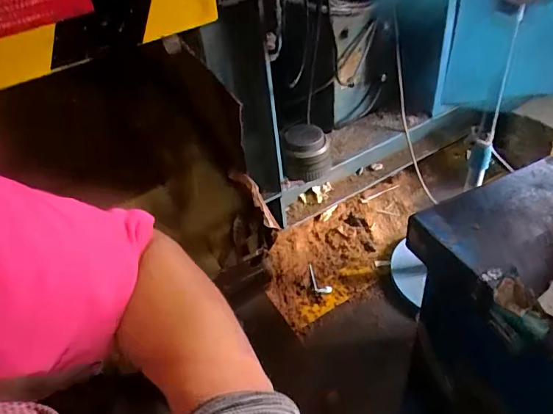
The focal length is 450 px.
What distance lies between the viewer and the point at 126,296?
0.981 feet

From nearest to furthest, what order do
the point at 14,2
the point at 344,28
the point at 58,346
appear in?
1. the point at 58,346
2. the point at 14,2
3. the point at 344,28

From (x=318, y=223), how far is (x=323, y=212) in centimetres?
3.8

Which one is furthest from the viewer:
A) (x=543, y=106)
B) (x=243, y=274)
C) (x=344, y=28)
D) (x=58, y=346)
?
(x=543, y=106)

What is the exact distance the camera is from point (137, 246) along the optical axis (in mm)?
317

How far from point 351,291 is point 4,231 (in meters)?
1.102

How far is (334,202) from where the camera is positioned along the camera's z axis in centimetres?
141.0

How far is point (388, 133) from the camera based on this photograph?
4.516 feet

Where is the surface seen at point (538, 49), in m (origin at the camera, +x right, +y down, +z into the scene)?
(0.708, -0.426, 1.203)

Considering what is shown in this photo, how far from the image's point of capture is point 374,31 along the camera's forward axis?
4.304 feet

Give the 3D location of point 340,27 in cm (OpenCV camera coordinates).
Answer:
(17.9, -50.6, 125.4)

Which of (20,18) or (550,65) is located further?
(550,65)

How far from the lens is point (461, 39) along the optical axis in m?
1.298

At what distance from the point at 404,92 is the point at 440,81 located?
112 millimetres

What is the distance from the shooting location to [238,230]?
0.950m

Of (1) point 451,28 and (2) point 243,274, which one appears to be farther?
(1) point 451,28

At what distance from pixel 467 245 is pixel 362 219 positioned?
36.55 inches

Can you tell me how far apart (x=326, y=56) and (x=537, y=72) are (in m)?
0.631

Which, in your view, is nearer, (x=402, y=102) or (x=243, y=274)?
(x=243, y=274)

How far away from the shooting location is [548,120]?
139.7 cm

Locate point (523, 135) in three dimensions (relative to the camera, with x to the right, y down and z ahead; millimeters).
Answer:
(813, -236, 1468)

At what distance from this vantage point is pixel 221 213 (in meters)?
1.007

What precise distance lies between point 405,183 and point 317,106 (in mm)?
403
